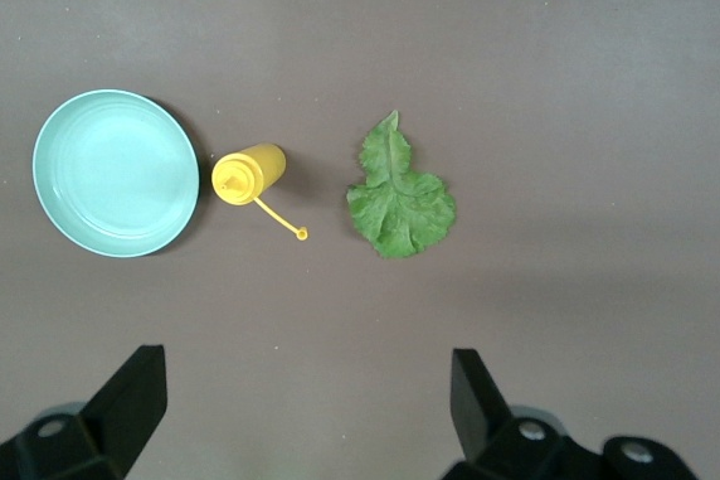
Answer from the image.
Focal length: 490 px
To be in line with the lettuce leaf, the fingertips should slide 7.6 centimeters to the right.
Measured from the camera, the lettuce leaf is 57.0 centimeters away.
